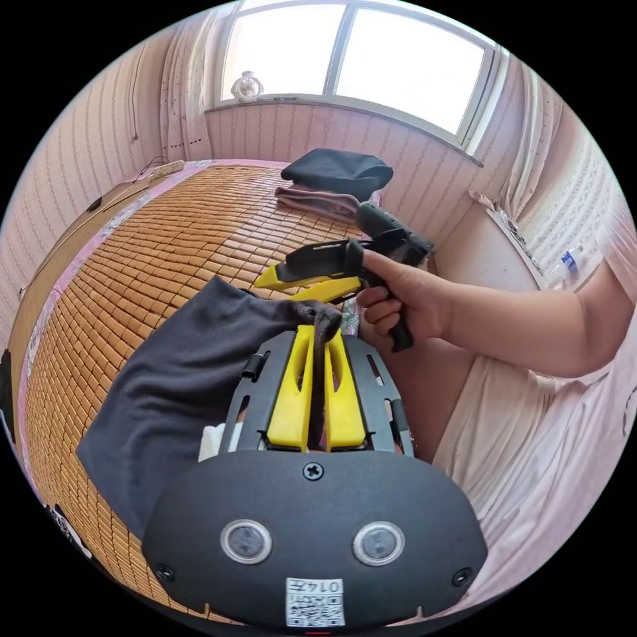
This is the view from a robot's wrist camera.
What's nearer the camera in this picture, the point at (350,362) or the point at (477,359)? the point at (350,362)
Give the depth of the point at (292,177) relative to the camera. 48.5 cm
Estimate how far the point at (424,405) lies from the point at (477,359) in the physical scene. 9.5 cm
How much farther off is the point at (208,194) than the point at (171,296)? 22.0 cm
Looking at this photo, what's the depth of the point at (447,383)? 20.6 cm
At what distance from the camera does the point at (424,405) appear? 22.3 cm
